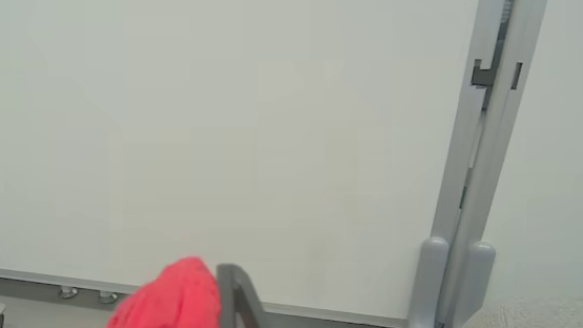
The distance between the lens and the point at <402, 272> is 87.0cm.
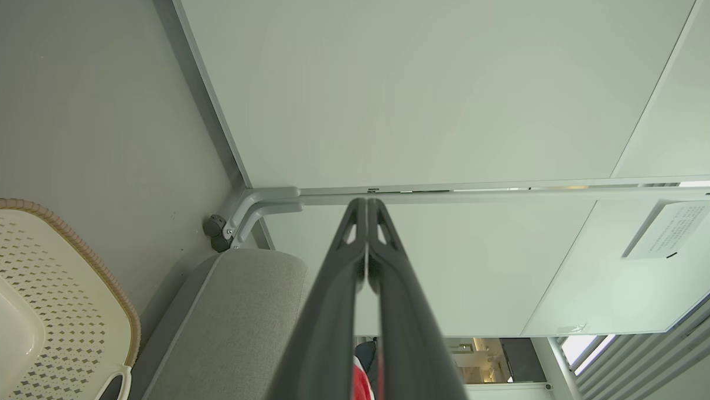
The distance between the lens and the point at <427, 186> is 92.2cm.
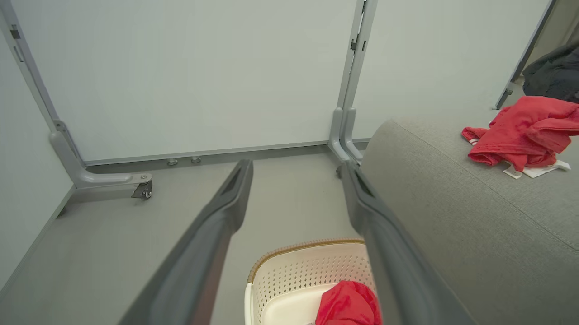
The distance between the lens and the basket at <307, 246> is 46.6cm.
